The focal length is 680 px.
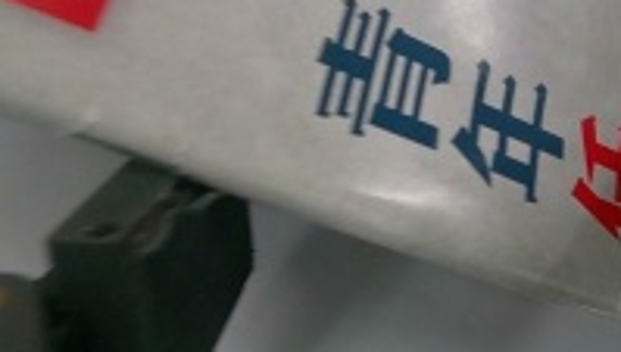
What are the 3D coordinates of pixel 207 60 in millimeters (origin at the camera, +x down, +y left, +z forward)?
(-12, 10, 75)

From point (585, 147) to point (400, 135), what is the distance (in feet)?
0.090

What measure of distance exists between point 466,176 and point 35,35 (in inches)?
1.89

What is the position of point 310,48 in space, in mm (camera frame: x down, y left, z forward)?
(-14, 0, 77)

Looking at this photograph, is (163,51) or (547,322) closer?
(163,51)

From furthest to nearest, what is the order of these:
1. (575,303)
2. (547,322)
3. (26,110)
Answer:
(547,322) → (575,303) → (26,110)

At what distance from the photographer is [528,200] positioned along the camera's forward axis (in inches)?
3.33

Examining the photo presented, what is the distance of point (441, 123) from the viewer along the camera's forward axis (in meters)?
0.081

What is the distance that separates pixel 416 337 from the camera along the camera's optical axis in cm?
12.7

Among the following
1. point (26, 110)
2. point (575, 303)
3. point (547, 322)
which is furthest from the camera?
point (547, 322)

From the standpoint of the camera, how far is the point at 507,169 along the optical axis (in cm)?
8.3

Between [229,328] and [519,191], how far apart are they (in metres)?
0.066

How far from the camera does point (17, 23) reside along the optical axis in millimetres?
70

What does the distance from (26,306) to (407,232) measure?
39 mm

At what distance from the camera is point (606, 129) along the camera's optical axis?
0.291 ft

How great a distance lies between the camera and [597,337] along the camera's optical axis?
12.7 cm

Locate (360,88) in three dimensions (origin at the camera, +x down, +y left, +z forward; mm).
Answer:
(-10, -6, 78)

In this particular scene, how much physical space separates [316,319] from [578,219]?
58 millimetres

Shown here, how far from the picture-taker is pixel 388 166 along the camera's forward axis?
7.8 centimetres

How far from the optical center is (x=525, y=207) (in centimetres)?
8.5

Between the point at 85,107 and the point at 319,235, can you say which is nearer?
the point at 85,107

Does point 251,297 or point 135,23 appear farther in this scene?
point 251,297

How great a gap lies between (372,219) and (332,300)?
0.056 meters
